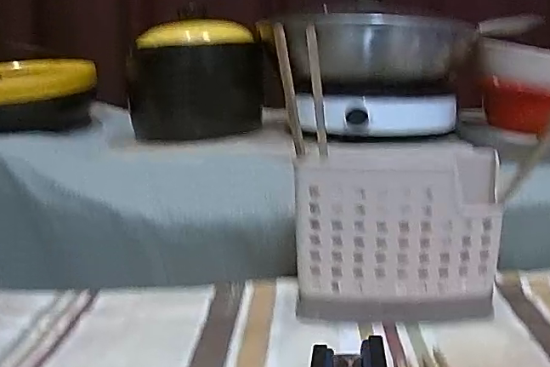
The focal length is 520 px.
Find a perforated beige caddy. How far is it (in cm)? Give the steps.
Position in the image: (397, 228)
Opposite edges: (297, 235), (500, 231)
Span in the image = sqrt((500 - 297)^2 + (235 - 231)^2) = 203 px
Real span: about 18.0 cm
Distance = focal length * real span / span in the image = 520 * 18.0 / 203 = 46.1 cm
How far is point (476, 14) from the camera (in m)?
1.059
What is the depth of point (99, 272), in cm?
60.6
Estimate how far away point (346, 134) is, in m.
0.691
